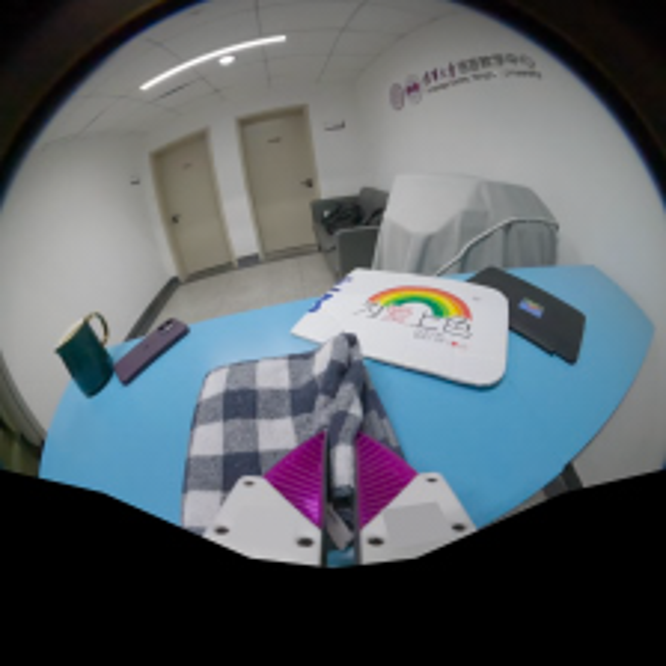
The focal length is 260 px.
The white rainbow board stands 0.8 inches high.
